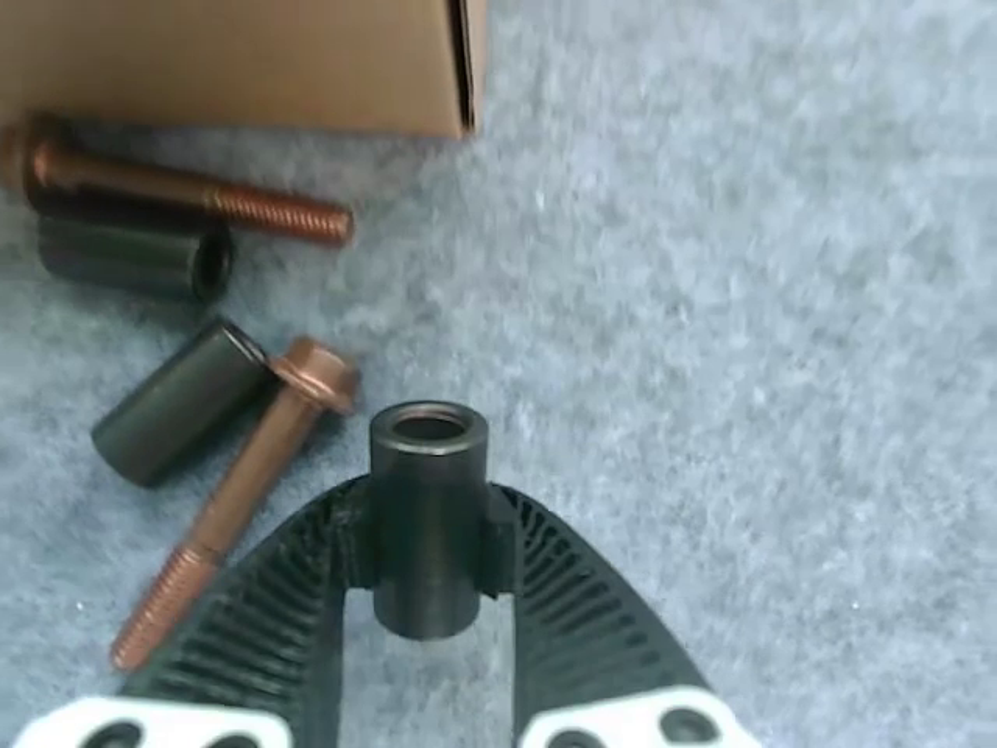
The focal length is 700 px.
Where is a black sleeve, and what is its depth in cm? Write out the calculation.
Position in the image: (424, 466)
Endpoints: (427, 401), (434, 637)
Apparent size = sqrt((434 - 427)^2 + (637 - 401)^2) = 236 px
Real size: about 3.8 cm
Depth = focal length * real size / apparent size = 700 * 3.8 / 236 = 11.3 cm
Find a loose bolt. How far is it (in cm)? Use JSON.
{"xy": [193, 190], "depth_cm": 15.0}
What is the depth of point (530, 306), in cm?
15.3
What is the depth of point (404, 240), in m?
0.156
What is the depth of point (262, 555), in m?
0.100
